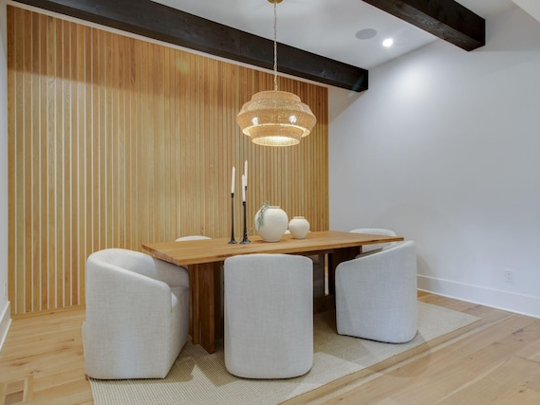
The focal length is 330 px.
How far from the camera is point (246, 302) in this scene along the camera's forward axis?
1.88m

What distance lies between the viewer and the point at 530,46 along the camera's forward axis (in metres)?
2.96

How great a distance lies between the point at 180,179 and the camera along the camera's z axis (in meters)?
3.89

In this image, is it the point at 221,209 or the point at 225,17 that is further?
the point at 221,209

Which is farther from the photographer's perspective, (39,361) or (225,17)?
(225,17)

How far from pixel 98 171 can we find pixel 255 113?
1.91 m

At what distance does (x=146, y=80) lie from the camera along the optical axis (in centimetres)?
369

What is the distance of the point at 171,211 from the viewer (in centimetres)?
381

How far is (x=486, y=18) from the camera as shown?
3269 millimetres

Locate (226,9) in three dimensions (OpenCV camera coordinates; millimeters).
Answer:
(-409, -1813, 3117)

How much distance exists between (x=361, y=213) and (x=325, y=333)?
244 centimetres

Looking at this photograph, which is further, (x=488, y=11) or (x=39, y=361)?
(x=488, y=11)

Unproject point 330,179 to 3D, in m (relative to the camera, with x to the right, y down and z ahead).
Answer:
(0.96, -0.36, 5.20)

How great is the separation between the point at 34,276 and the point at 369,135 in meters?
4.19

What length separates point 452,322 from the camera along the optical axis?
9.04ft

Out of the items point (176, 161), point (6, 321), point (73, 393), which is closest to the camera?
point (73, 393)

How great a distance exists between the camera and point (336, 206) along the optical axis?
511 cm

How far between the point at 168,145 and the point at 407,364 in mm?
3165

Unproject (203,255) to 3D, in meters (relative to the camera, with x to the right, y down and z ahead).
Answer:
(-0.40, 0.32, 2.00)

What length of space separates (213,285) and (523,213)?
2.88 metres

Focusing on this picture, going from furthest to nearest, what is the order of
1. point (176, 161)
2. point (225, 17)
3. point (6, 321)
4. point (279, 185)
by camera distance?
point (279, 185)
point (176, 161)
point (225, 17)
point (6, 321)

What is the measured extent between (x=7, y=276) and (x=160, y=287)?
6.46 ft

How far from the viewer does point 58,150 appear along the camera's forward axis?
324 centimetres
